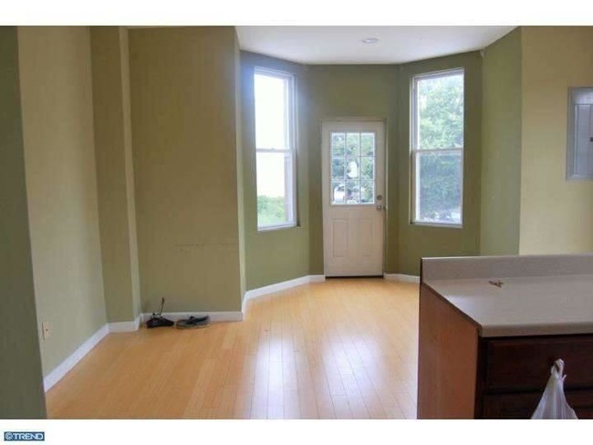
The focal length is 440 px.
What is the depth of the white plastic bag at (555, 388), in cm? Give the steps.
Edges: (558, 358), (558, 419)
Real size ≈ 17.3 cm
Size in the image = 419 - 358 = 61 px
Distance from the camera = focal length × real size / size in the image = 440 × 17.3 / 61 = 124.8 cm
